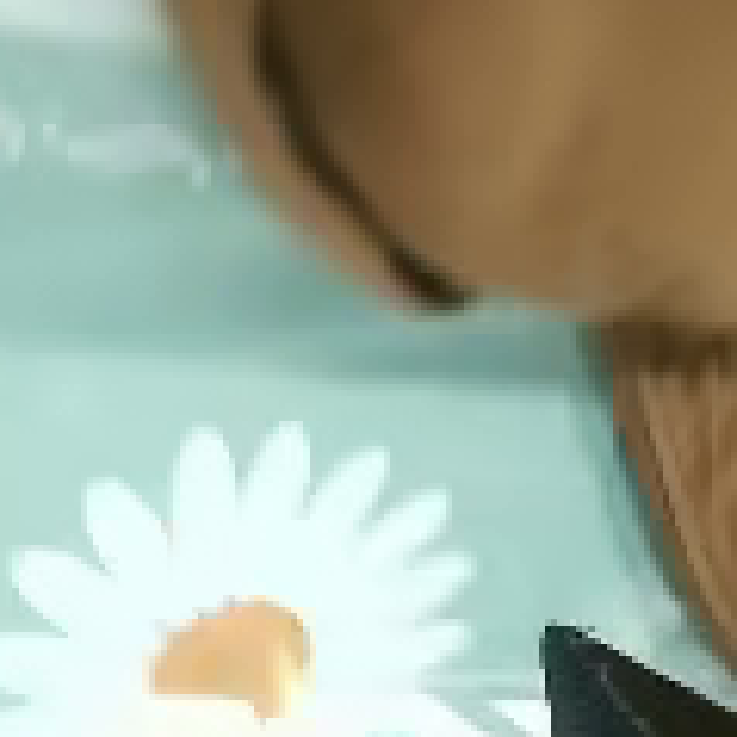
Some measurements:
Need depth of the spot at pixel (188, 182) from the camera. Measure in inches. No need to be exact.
11 inches.
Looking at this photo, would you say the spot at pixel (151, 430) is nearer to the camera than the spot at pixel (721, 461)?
Yes.
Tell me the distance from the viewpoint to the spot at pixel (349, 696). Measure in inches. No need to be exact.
14 inches.
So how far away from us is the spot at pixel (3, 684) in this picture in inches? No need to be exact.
12 inches.
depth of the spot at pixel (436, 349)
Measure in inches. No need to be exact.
13 inches.
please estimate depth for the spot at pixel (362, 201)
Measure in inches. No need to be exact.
12 inches.
